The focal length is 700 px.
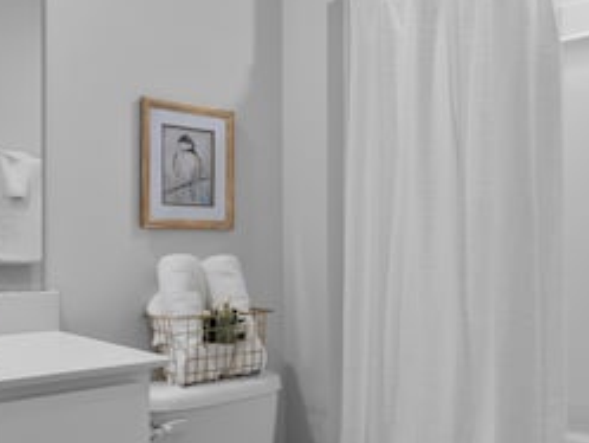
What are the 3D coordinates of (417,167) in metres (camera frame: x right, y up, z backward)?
(0.34, 0.15, -1.95)

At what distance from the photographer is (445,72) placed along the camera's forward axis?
6.31ft

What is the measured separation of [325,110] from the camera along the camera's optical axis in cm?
222

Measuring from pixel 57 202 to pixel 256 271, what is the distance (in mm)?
695

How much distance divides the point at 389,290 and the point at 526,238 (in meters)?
0.45

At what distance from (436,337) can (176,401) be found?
0.72m

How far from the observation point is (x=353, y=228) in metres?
2.12

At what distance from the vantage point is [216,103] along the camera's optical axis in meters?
2.20

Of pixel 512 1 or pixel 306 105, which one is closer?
pixel 512 1

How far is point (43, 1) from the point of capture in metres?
1.84

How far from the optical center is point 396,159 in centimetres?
203

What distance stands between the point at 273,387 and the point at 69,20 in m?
1.13

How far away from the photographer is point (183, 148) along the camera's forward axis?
210 centimetres

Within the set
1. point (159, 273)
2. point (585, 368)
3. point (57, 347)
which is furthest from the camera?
point (585, 368)

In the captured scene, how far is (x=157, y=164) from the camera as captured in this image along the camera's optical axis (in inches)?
79.8

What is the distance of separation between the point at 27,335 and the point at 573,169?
1.87 meters

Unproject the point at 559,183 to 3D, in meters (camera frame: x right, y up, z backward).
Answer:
(0.64, 0.09, -1.67)

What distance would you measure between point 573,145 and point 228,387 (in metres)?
1.52

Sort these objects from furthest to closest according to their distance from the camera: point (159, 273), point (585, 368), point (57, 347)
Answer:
point (585, 368) > point (159, 273) > point (57, 347)

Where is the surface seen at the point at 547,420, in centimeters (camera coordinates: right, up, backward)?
(60, -48, -164)

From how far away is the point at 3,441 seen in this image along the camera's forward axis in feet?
3.80

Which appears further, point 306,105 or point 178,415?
point 306,105
